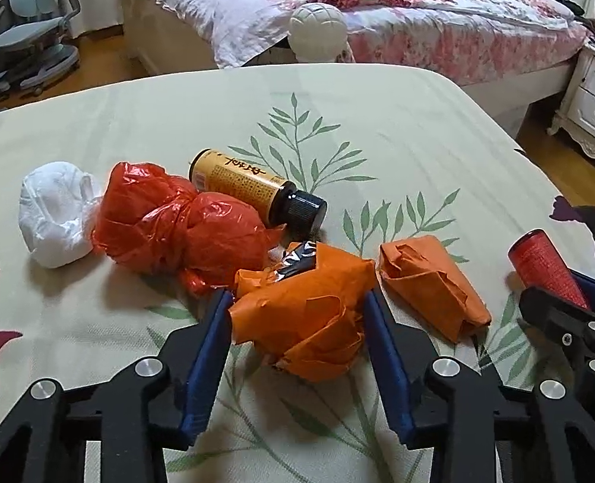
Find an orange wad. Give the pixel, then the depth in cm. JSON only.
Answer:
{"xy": [307, 312], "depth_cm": 9.8}

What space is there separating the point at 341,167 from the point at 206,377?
0.160 metres

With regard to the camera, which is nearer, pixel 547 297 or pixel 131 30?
pixel 547 297

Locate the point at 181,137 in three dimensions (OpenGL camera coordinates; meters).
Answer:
(-0.077, 0.068, -0.227)

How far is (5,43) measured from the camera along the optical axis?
1309mm

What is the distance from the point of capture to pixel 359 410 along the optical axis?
12.3 cm

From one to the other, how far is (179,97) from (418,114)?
19.2 cm

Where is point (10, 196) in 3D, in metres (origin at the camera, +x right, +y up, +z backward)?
(-0.186, 0.024, -0.183)

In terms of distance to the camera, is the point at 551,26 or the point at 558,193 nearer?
the point at 558,193

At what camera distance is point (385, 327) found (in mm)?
95

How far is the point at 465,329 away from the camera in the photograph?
14.4cm

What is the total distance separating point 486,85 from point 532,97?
20.42 inches

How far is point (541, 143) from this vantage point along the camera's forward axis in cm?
146.0

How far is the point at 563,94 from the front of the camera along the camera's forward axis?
1.415 m

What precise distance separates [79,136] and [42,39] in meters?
2.201

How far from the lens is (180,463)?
0.347 feet

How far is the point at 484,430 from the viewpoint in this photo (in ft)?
0.189

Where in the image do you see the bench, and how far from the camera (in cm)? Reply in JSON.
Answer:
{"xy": [358, 122], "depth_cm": 25.1}

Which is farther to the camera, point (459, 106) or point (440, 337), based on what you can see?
point (459, 106)
